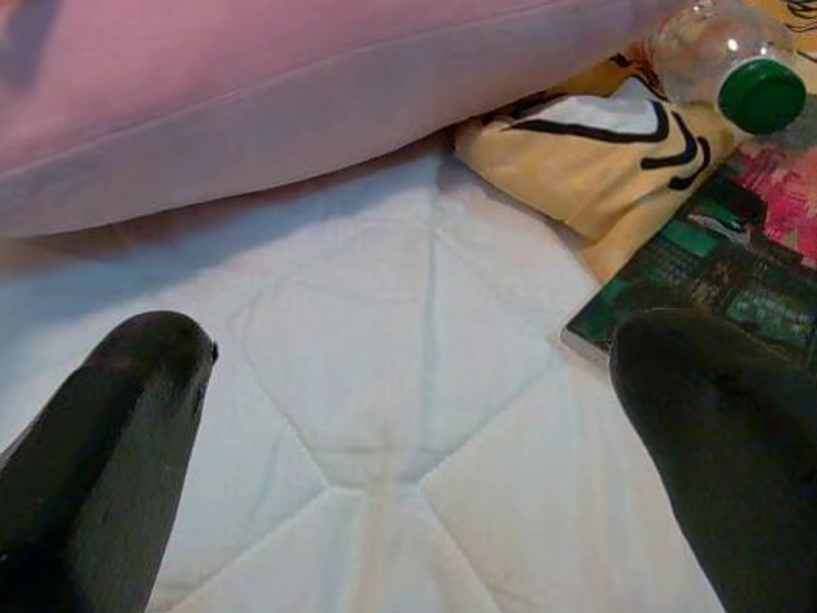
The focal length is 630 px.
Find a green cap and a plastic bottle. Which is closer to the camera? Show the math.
Green cap: pixel (763, 95), depth ≈ 28.2 cm
Plastic bottle: pixel (726, 56), depth ≈ 31.7 cm
Depths: 28.2 < 31.7
Closer to the camera: green cap
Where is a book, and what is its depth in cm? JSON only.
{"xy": [763, 249], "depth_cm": 27.2}
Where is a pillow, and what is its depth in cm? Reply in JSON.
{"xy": [212, 58], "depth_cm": 25.6}
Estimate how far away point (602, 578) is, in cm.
21.8
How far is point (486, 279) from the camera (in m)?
0.30
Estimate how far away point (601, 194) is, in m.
0.29
